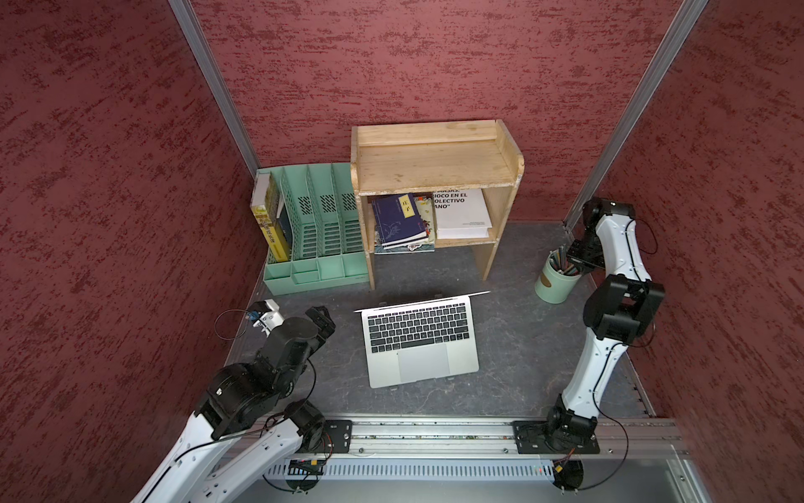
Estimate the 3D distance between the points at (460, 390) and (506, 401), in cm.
12.2
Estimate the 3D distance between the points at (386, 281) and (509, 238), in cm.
51.3
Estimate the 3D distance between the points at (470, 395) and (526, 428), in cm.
15.3
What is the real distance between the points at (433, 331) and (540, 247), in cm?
58.6
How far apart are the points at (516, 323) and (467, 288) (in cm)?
19.1
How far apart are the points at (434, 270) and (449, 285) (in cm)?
8.2
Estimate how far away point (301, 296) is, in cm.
101.1
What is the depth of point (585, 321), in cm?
63.1
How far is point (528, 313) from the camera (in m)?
0.98
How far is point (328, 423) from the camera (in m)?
0.77
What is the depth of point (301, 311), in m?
0.97
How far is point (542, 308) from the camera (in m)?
1.00
